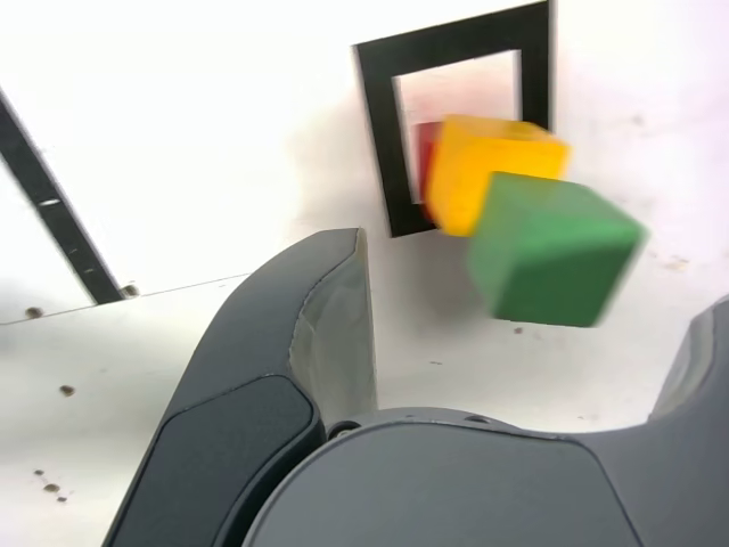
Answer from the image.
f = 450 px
Q1. The spot at pixel [629, 275] vs the spot at pixel [422, 195]: is the first one nearer the camera? Reply YES or NO.
A1. NO

Q2. The spot at pixel [440, 76] vs the spot at pixel [96, 247]: is the first one nearer the camera? Reply YES or NO.
A2. YES

Q3. The spot at pixel [362, 225] vs the spot at pixel [475, 39]: is the first one nearer the camera? Reply YES or NO.
A3. NO

Q4. what depth is the spot at pixel [236, 146] at
Round it.
A4. ~9 inches

Q5. What distance is there between the spot at pixel [475, 39] and the spot at pixel [440, 76]? Round it.
A5. ~1 inch

